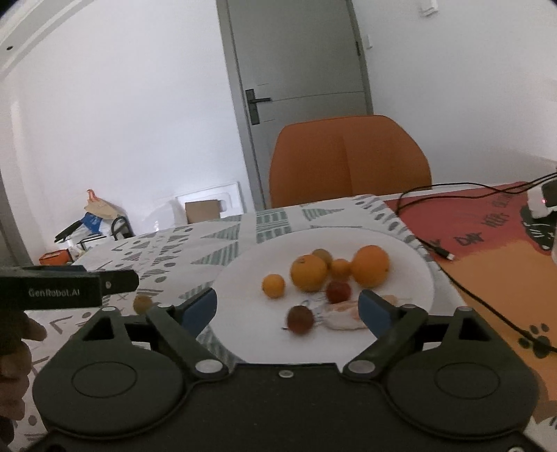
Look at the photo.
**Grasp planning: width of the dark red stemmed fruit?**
0.024 m

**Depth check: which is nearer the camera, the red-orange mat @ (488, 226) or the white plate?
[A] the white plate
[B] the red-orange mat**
A

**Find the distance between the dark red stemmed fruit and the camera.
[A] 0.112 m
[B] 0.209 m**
B

